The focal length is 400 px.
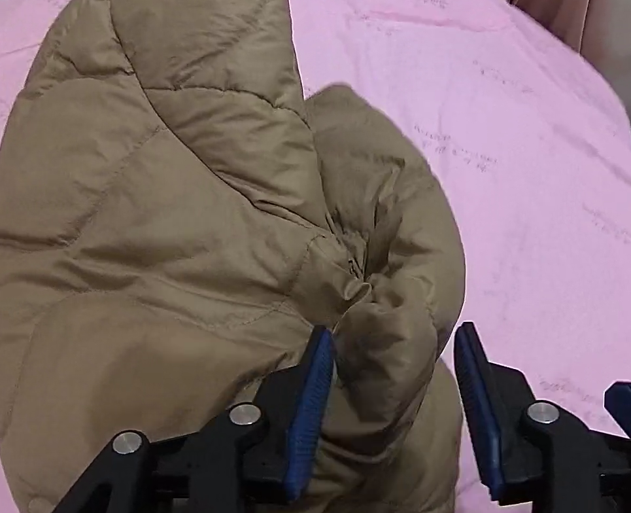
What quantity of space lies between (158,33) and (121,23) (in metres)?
0.03

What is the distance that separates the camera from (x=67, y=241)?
14.8 centimetres

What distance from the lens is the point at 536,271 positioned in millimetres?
325

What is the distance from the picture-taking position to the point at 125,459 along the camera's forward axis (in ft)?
0.22

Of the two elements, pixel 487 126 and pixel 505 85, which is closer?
pixel 487 126

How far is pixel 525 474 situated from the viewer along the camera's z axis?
5.9 centimetres

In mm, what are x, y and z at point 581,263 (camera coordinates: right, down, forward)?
(258, 9, 335)

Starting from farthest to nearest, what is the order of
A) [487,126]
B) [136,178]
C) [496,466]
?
[487,126], [136,178], [496,466]

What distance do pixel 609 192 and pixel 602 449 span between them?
47.8 cm

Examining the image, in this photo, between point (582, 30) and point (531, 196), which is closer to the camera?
point (531, 196)

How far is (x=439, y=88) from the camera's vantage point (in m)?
0.46

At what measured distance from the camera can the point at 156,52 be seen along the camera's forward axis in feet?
0.54

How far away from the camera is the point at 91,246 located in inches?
5.84

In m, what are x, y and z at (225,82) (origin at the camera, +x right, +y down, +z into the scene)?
(-0.042, -0.074, 0.164)

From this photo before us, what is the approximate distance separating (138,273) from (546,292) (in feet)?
1.04

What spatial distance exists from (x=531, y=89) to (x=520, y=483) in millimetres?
605

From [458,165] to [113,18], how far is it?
0.34 meters

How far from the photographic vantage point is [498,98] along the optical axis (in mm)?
476

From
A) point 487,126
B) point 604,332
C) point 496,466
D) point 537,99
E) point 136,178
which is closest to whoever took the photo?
point 496,466

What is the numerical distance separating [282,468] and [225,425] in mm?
15

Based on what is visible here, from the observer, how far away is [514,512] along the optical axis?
207 mm

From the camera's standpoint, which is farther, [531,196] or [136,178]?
[531,196]

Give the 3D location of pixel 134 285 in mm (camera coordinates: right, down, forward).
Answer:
(-73, 12, 152)
